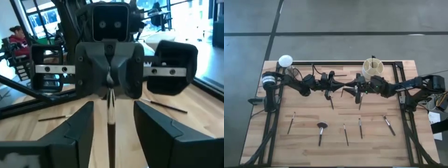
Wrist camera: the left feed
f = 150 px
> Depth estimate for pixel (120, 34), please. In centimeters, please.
18.8 centimeters
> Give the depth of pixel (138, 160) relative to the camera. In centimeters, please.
30.4 centimeters
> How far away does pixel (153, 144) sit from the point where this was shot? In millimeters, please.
78 millimeters
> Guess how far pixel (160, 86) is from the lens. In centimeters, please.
18.5 centimeters
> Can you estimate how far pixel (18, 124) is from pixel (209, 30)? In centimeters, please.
456.0 centimeters
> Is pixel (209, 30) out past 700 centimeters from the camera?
no
